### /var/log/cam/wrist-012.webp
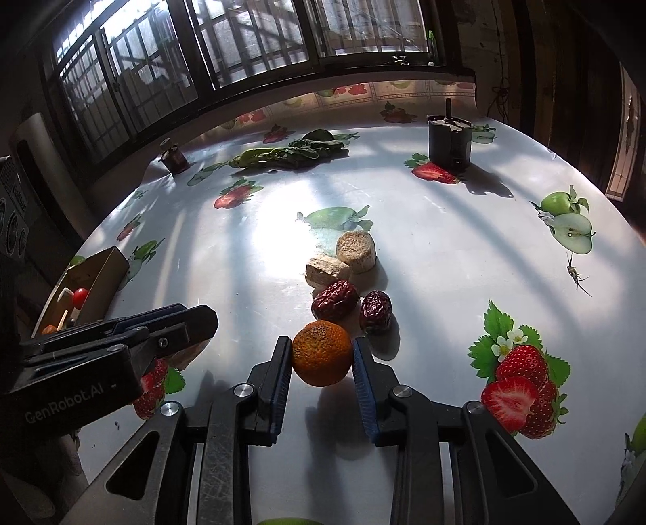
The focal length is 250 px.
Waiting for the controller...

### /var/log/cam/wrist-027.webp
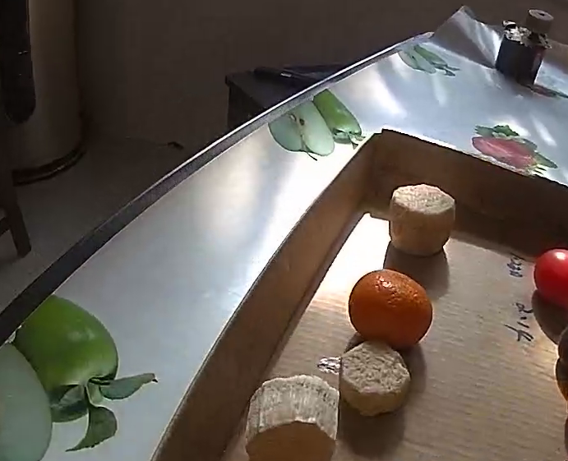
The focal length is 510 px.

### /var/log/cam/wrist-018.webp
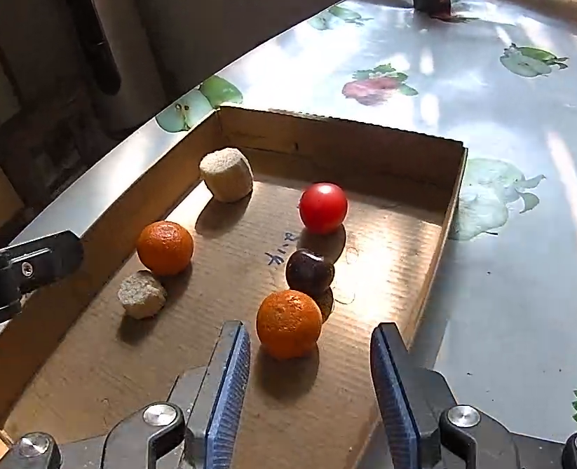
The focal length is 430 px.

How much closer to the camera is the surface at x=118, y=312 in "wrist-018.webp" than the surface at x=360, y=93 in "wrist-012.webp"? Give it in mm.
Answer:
166 mm
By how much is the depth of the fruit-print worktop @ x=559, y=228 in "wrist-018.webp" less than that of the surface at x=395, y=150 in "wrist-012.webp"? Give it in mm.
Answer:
72 mm
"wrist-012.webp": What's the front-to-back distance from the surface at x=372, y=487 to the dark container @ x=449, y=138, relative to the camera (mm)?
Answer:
~139 mm
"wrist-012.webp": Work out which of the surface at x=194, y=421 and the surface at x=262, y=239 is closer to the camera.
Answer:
The surface at x=194, y=421
